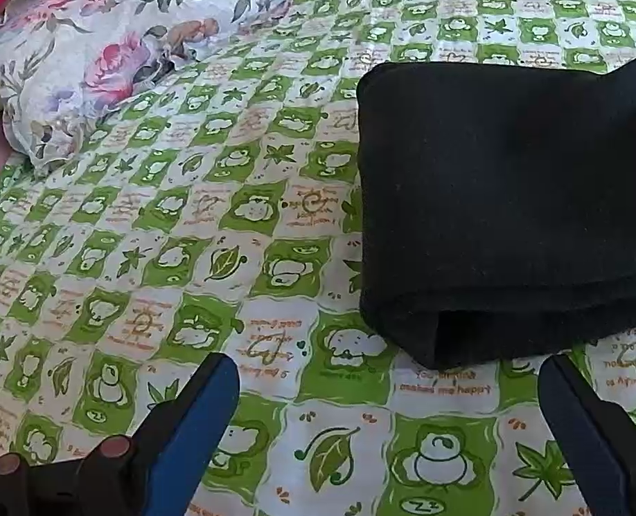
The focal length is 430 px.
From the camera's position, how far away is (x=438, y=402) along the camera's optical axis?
16.2 cm

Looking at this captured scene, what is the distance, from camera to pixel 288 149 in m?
0.319

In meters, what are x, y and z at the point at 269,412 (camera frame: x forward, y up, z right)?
(0.178, -0.068, -0.023)

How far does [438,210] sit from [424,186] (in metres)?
0.014

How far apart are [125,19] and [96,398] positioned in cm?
47.1

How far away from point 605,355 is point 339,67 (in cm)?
34.7

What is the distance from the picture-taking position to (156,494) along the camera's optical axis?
0.067 metres

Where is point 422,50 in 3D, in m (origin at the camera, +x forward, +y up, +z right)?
(0.370, 0.202, 0.097)

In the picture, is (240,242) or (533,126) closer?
(533,126)

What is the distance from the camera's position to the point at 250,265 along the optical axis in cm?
24.8

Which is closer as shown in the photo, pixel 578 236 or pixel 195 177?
pixel 578 236

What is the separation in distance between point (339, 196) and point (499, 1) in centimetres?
33.0

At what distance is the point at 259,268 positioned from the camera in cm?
24.4

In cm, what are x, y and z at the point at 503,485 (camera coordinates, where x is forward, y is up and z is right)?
(13.1, -8.6, 6.5)

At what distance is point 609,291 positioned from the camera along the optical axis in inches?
5.45

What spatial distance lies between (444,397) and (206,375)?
104 mm

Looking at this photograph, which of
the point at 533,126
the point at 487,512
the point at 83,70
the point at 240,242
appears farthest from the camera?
the point at 83,70

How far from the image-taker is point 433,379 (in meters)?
0.171

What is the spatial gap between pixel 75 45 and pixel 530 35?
1.729ft

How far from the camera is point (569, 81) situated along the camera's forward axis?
0.187m

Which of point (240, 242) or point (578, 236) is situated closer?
point (578, 236)

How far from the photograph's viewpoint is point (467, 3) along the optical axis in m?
0.393

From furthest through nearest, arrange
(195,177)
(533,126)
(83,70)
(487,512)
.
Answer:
1. (83,70)
2. (195,177)
3. (533,126)
4. (487,512)
